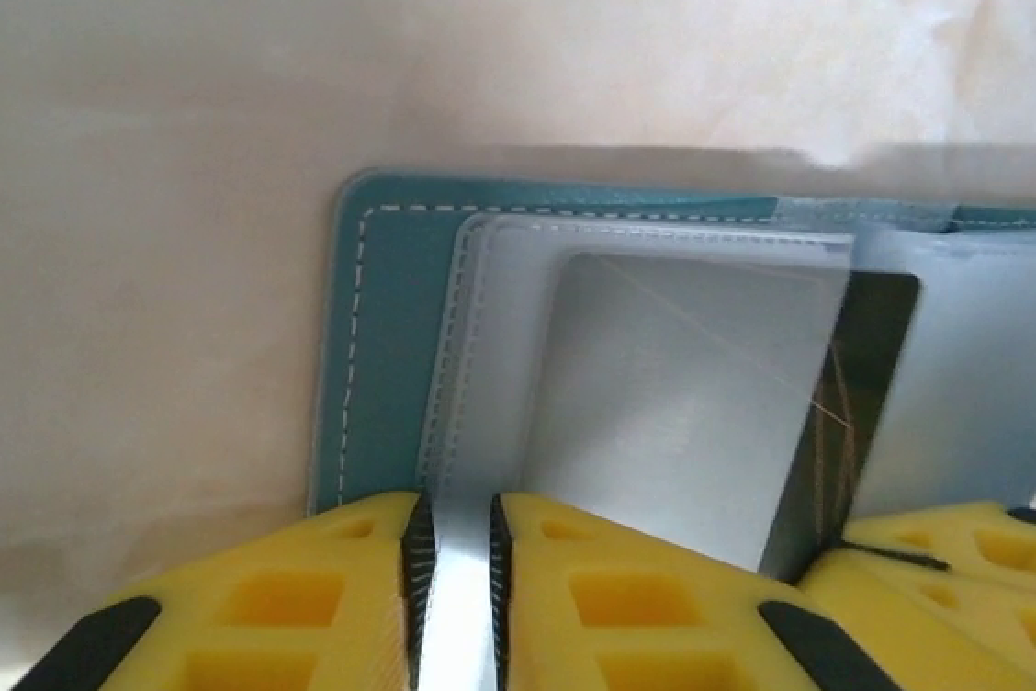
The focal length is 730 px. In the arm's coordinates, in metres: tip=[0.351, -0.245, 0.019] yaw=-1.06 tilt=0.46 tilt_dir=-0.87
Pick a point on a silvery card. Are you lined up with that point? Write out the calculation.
Silvery card: pixel (684, 403)
Where the gripper would land: (456, 525)
Offset right in the image ≈ 0.034 m
Offset up in the image ≈ 0.011 m
Image right, in the arm's axes = (cos(yaw), sin(yaw)) = (cos(-1.06), sin(-1.06)) = (0.489, -0.872)
Image up, in the arm's axes = (-sin(yaw), cos(yaw)) = (0.872, 0.489)
Move = offset right × image right + offset up × image up = 0.034 × (0.489, -0.872) + 0.011 × (0.872, 0.489) = (0.026, -0.024) m
Goal = tip + move = (0.351, -0.245) + (0.026, -0.024) = (0.377, -0.269) m
Distance to move = √(0.026² + (-0.024)²) = 0.035 m
Lined up (within 0.02 m)? 0.035 ≥ 0.02, so no
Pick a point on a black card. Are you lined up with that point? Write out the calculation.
Black card: pixel (871, 368)
Where the gripper would land: (456, 525)
Offset right in the image ≈ 0.072 m
Offset up in the image ≈ 0.008 m
Image right, in the arm's axes = (cos(yaw), sin(yaw)) = (cos(-1.06), sin(-1.06)) = (0.489, -0.872)
Image up, in the arm's axes = (-sin(yaw), cos(yaw)) = (0.872, 0.489)
Move = offset right × image right + offset up × image up = 0.072 × (0.489, -0.872) + 0.008 × (0.872, 0.489) = (0.042, -0.059) m
Goal = tip + move = (0.351, -0.245) + (0.042, -0.059) = (0.393, -0.304) m
Distance to move = √(0.042² + (-0.059)²) = 0.072 m
Lined up (within 0.02 m)? 0.072 ≥ 0.02, so no
